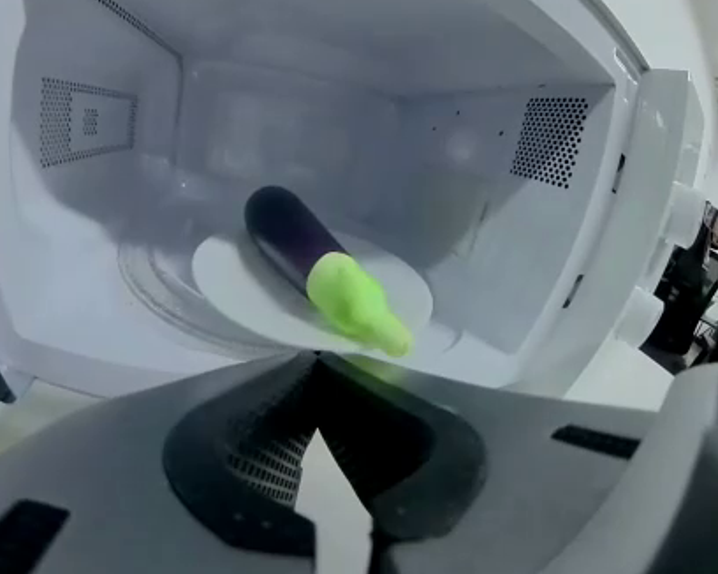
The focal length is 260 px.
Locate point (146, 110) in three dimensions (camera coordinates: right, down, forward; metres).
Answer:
(-0.210, -0.169, 0.174)

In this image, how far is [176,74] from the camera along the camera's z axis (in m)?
0.186

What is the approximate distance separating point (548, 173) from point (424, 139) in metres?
0.148

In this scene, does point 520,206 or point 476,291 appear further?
point 476,291

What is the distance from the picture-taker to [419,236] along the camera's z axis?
265 millimetres

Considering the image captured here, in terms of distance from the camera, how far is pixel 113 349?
88 mm

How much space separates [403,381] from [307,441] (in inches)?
2.13

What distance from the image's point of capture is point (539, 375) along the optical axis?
7.26 inches

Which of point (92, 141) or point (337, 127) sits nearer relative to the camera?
point (92, 141)

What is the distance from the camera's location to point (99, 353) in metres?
0.085

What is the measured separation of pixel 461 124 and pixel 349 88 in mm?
151

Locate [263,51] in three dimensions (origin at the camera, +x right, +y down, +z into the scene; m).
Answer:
(-0.083, -0.214, 0.173)

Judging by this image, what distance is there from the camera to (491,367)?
173 mm

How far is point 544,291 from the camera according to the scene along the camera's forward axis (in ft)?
0.494

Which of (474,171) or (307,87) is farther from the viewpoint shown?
(307,87)

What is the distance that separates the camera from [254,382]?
0.084 m
